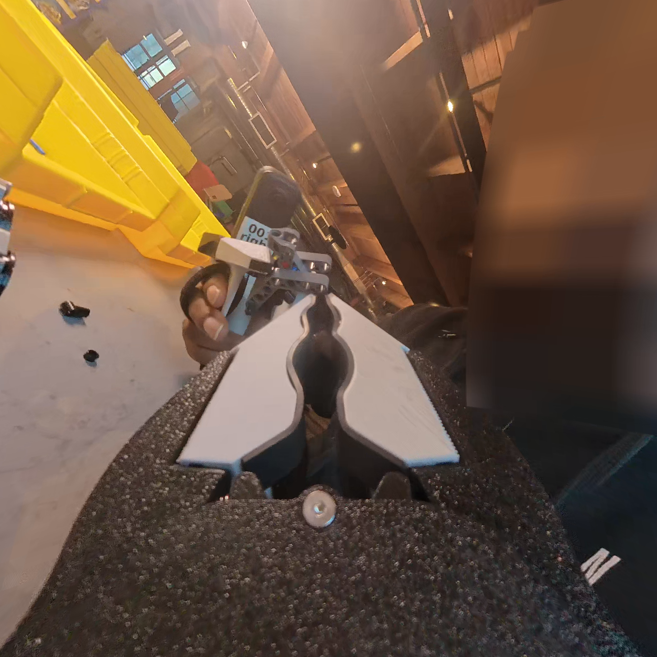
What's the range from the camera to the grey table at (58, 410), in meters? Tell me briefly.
The depth of the grey table at (58, 410) is 0.145 m.

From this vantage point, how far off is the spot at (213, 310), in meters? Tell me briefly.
The camera is separated from the spot at (213, 310) by 0.196 m.

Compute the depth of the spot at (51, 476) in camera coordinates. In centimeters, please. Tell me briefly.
From the lens, the spot at (51, 476) is about 12.2 cm away.

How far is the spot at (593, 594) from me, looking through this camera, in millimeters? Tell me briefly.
The camera sees the spot at (593, 594) at a depth of 167 mm.

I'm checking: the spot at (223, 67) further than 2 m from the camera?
Yes

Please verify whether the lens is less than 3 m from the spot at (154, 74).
No

